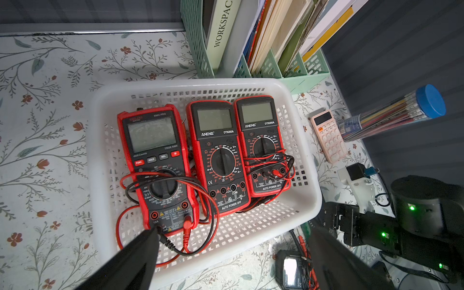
Which should be considered closer to the gripper's fingertips, the red meter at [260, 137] or the white perforated plastic basket at [245, 230]?
a) the white perforated plastic basket
b) the red meter
Answer: a) the white perforated plastic basket
If the goal is to move the gripper toward the red-and-black multimeter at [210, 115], is the correct sideways direction left or right?
a) right
b) left
Answer: b) left
To get to the white perforated plastic basket at [245, 230], what vertical direction in the photo does the red-and-black multimeter need to move in?
a) up
b) down
Answer: b) down
